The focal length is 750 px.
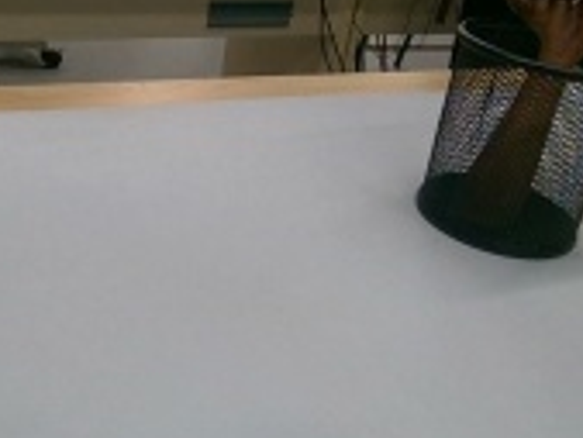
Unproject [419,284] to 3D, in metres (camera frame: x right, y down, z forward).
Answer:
(0.056, 0.029, 0.356)

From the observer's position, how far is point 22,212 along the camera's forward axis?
1.118 ft

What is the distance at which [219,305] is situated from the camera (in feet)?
1.019

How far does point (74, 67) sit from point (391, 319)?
6.588 feet

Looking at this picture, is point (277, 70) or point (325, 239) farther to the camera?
point (277, 70)

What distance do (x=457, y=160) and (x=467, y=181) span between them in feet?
0.038

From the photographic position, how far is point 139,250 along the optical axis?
33.4 centimetres

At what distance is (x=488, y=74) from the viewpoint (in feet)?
1.199

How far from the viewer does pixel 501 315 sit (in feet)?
1.139

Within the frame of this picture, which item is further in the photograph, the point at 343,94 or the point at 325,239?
the point at 343,94

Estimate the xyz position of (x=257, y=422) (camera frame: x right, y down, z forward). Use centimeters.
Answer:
(-1.3, 6.9, 25.9)

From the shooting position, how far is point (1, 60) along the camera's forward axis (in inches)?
81.79

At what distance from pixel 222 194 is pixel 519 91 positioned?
0.150 metres

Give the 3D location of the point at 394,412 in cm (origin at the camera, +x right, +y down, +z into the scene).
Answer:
(3.5, 6.8, 27.8)

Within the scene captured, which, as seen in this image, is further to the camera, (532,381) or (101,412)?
(532,381)

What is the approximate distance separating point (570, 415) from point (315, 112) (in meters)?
0.283

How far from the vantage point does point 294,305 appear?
32.2cm

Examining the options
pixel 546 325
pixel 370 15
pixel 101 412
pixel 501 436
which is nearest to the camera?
pixel 101 412

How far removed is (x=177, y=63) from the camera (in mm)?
2064

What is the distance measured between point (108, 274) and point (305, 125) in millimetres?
223

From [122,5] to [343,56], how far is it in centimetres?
58.3

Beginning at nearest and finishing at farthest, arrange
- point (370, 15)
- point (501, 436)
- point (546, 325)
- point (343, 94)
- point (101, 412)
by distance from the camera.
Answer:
point (101, 412) < point (501, 436) < point (546, 325) < point (343, 94) < point (370, 15)

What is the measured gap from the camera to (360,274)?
354mm
